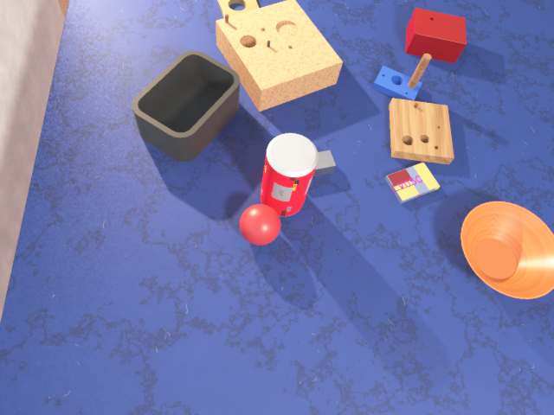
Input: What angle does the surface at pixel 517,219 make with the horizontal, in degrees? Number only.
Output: 49
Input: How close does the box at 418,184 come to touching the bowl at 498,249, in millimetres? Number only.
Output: 71
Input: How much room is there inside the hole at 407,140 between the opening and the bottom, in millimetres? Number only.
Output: 16
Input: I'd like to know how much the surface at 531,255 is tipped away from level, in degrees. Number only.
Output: 46
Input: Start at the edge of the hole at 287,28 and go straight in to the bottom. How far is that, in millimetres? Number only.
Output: 5
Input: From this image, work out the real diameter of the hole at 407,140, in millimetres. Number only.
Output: 20
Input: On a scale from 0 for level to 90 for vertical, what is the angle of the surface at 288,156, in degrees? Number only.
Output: 0
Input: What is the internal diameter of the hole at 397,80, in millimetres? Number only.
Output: 22
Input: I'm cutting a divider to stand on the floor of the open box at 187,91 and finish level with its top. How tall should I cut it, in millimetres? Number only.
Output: 54
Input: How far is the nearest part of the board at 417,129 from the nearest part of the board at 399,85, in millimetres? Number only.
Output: 6
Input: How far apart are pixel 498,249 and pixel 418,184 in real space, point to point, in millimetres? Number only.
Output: 150
